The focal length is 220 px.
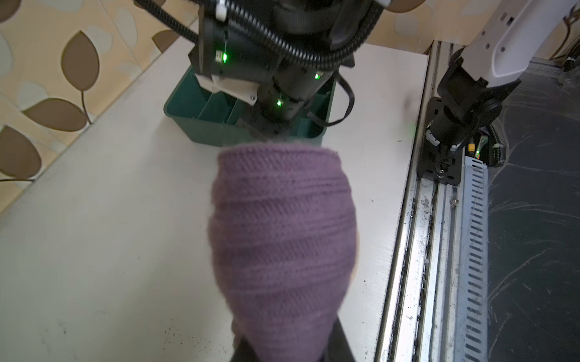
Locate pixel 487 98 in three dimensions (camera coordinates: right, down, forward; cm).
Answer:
(27.7, -10.9, 29.5)

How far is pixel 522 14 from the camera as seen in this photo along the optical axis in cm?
22.7

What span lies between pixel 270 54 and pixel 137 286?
0.384m

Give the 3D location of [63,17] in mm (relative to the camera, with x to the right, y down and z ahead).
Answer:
(-465, -315, 446)

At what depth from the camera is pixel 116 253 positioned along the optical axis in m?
0.374

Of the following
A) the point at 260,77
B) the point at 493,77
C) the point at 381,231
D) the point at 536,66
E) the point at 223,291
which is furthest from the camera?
the point at 536,66

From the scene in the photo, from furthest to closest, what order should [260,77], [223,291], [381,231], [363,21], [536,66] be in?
[536,66] → [381,231] → [260,77] → [363,21] → [223,291]

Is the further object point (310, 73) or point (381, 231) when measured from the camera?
point (381, 231)

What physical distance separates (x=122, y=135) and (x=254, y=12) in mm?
500

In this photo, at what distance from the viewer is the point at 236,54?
0.515 feet

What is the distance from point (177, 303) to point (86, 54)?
55.9 centimetres

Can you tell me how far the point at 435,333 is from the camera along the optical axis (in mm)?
289

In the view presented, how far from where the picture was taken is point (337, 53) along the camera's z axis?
6.37 inches

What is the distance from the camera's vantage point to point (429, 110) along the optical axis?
452 mm

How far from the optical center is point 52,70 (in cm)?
45.4

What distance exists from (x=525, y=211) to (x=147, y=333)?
624 mm

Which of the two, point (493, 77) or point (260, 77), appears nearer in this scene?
point (260, 77)

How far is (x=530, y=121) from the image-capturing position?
16.90 inches

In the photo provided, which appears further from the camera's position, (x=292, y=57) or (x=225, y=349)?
(x=225, y=349)

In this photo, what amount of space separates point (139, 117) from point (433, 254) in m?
0.661

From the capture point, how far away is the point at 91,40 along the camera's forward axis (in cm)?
49.8

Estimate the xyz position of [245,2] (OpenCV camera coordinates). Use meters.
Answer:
(-0.030, -0.110, 0.141)

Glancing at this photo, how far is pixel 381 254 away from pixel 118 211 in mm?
479
